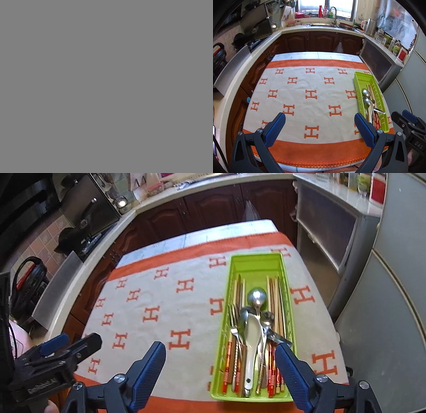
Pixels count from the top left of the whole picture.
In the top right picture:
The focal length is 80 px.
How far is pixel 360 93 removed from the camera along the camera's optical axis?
29.5 centimetres

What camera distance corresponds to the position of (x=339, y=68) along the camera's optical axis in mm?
442

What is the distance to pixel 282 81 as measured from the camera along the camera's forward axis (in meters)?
0.372

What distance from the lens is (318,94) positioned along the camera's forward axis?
33.6 cm

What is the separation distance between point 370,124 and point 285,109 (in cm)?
28.4

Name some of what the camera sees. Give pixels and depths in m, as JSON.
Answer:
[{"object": "lime-green utensil tray", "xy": [359, 78], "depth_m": 0.392}, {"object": "sink counter", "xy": [323, 26], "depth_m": 0.889}]

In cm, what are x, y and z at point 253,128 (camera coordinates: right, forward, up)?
(-26.0, 22.2, -15.3)

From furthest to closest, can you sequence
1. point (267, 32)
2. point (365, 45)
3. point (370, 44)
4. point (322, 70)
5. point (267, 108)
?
point (365, 45) → point (370, 44) → point (267, 32) → point (322, 70) → point (267, 108)

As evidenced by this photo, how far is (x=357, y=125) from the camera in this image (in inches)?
3.75

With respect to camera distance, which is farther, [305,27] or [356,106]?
[305,27]

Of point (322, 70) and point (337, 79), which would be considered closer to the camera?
point (337, 79)

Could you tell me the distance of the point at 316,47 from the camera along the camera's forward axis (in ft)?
3.166

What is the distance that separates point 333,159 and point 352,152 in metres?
0.068

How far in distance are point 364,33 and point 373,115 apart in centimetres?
125.9

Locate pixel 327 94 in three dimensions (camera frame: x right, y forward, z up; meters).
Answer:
(0.035, 0.336, -0.018)

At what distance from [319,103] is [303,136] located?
0.135m

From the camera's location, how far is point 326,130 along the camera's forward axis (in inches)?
9.89

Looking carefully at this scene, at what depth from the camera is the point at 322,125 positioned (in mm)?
260
